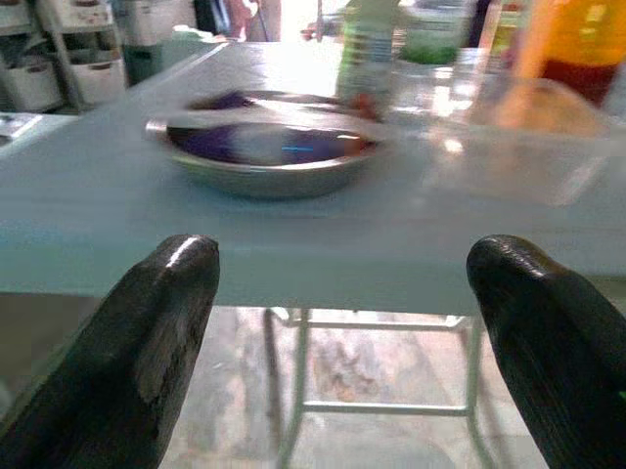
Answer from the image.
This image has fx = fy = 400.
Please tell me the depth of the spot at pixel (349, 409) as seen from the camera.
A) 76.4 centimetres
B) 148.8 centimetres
A)
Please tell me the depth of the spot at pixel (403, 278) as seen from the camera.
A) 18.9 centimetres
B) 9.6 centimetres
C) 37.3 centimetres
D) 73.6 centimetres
A)
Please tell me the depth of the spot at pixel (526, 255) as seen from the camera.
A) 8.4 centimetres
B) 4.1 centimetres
A)
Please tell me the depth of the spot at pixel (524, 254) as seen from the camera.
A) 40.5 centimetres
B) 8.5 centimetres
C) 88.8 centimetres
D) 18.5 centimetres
B)
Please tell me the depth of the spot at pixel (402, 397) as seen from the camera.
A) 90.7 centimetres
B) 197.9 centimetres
A)
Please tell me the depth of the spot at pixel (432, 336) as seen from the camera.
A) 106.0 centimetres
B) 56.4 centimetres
A)
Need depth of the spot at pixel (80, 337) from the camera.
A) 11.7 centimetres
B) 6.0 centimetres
B)
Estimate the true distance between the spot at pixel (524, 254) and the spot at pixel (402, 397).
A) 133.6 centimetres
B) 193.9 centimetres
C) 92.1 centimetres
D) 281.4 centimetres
C)
